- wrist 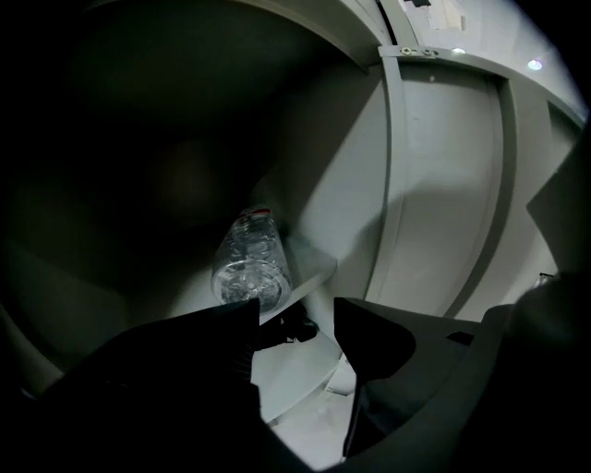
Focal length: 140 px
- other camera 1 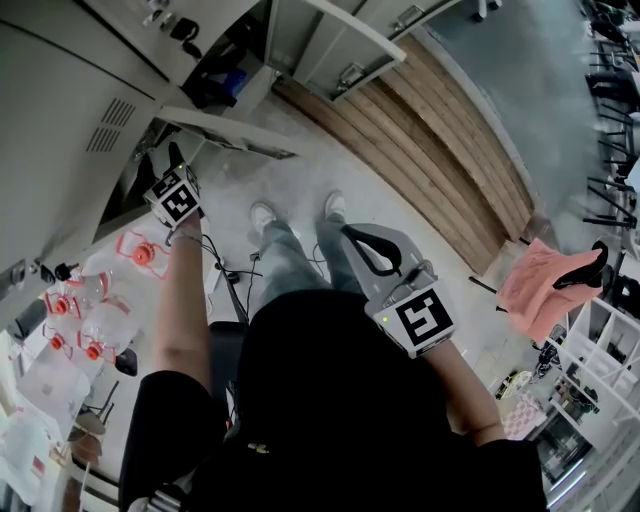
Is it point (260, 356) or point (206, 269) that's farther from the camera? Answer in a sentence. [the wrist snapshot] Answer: Point (260, 356) is more distant.
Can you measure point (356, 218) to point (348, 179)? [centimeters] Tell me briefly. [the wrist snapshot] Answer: Roughly 4.0 cm in a straight line.
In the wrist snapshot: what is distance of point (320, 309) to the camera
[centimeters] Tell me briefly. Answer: Roughly 24.1 cm.
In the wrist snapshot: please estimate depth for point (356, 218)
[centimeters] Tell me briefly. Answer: Depth: 13.6 cm.
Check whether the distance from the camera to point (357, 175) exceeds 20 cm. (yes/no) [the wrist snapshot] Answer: No
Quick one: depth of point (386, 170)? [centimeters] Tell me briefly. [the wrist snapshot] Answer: Somewhere near 9.8 cm.
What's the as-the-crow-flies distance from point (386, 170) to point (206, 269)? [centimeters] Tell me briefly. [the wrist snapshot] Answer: approx 24.7 cm
